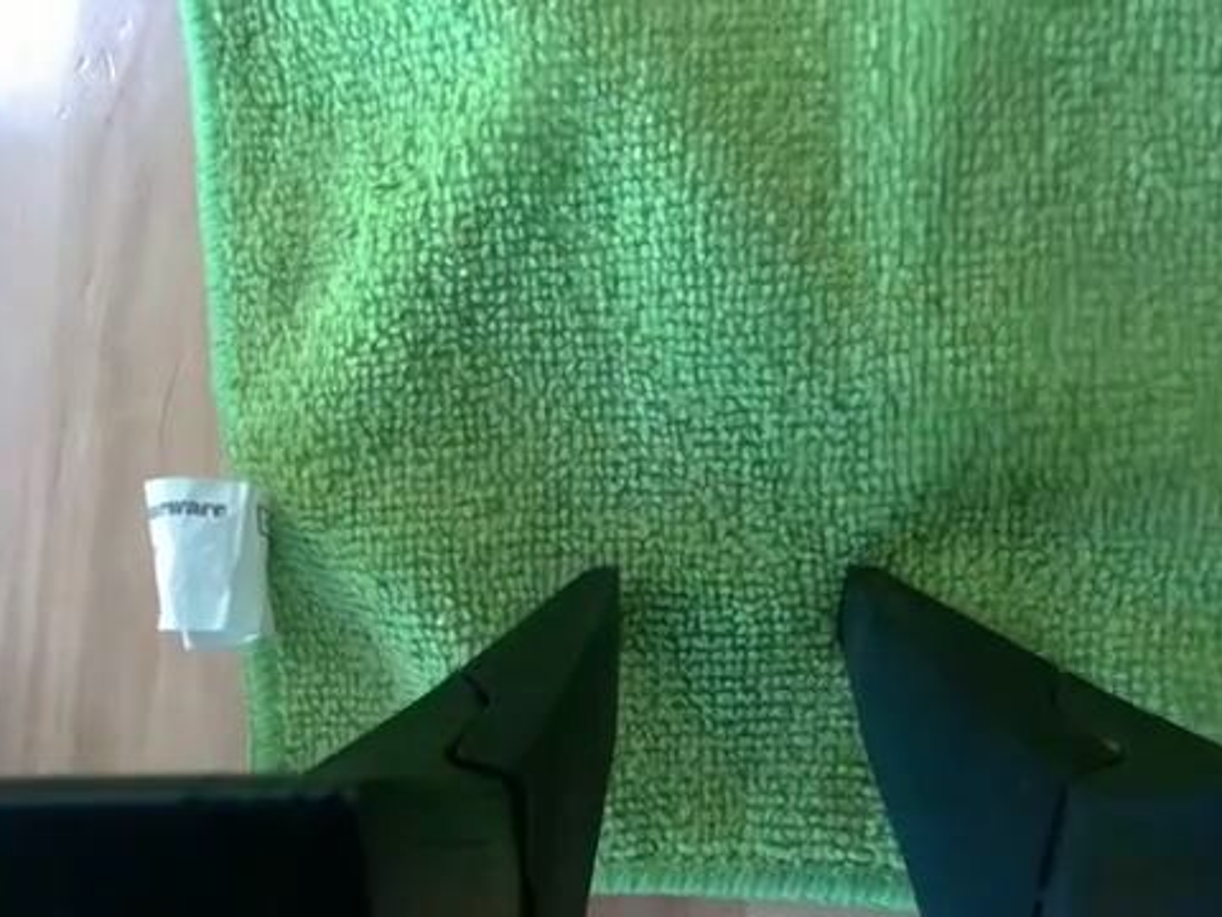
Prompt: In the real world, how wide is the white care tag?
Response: 1.4 cm.

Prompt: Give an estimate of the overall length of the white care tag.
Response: 2.3 cm.

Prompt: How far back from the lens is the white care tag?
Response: 11.3 cm.

